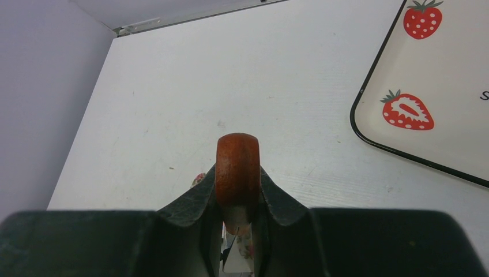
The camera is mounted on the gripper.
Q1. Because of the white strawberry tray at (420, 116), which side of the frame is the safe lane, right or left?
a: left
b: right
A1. a

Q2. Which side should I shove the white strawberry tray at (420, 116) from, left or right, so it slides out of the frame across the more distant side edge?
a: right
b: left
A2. a

